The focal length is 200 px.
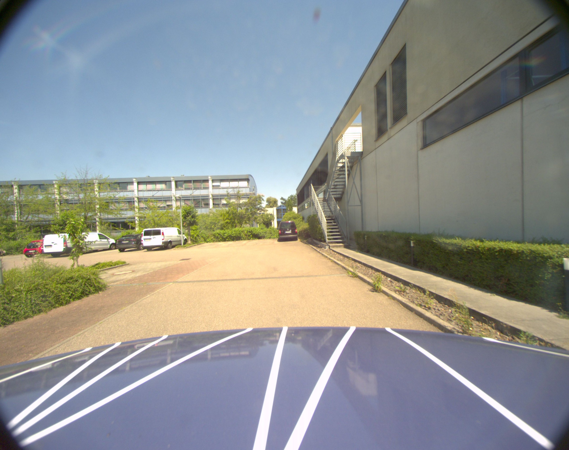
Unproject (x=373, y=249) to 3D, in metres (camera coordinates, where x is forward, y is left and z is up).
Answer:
(7.71, -3.40, -0.87)

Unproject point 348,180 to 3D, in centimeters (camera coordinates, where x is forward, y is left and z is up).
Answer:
(1342, -421, 315)

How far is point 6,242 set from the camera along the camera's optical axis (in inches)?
838

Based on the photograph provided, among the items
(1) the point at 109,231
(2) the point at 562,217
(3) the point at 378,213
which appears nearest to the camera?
(2) the point at 562,217

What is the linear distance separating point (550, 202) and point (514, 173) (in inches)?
32.9

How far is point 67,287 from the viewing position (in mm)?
4881

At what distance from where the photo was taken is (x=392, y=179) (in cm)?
833

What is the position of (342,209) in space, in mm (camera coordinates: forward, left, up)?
(14898, -4246, 1317)

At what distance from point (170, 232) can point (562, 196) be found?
20688mm

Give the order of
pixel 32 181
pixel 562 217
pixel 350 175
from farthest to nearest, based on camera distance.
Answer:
pixel 32 181 → pixel 350 175 → pixel 562 217

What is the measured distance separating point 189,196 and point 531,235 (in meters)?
36.0

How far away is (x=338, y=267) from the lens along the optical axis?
7291 mm

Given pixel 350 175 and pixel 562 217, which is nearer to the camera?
pixel 562 217

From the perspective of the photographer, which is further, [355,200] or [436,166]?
[355,200]

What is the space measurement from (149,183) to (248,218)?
20028mm

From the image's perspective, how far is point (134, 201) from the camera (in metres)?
32.0

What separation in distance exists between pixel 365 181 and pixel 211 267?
9.00 m

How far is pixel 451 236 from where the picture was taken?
18.5ft

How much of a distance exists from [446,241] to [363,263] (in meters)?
2.40

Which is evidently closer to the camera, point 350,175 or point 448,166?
point 448,166

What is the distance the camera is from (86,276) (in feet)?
17.7

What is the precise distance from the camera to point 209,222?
2363cm

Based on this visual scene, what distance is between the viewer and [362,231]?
11.1 metres
